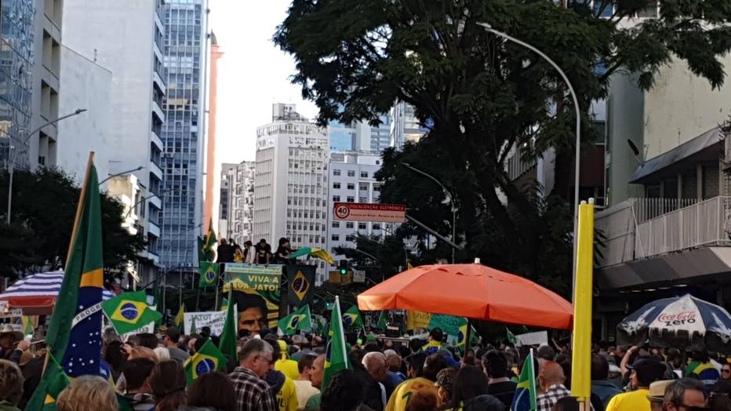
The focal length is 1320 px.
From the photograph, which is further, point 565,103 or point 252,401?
point 565,103

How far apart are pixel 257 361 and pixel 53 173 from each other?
44.9 m

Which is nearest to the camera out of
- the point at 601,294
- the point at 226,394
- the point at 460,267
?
the point at 226,394

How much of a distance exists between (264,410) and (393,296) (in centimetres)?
356

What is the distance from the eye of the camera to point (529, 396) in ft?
33.3

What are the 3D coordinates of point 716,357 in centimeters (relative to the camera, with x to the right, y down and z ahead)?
(738, 319, 2780)

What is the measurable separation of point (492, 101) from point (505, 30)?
1.82 meters

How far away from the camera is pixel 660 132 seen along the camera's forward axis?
40.3 metres

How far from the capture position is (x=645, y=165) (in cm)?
4028

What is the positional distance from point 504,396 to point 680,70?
3179 centimetres

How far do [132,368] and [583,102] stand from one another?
25893mm

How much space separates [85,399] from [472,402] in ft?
7.46

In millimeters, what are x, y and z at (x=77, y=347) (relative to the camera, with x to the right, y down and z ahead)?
(-1714, 847, 7859)

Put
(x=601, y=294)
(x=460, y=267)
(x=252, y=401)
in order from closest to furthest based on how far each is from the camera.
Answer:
1. (x=252, y=401)
2. (x=460, y=267)
3. (x=601, y=294)

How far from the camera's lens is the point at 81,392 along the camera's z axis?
6.42 m

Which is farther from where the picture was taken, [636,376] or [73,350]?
[636,376]

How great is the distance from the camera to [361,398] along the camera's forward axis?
25.0 ft

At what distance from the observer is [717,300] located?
34.4m

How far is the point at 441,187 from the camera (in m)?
57.7

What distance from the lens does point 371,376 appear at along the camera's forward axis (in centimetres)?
1136

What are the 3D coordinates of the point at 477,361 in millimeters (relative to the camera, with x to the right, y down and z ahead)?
(1248, 1747, 14758)

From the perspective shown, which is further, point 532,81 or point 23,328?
point 532,81

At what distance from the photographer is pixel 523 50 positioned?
109ft
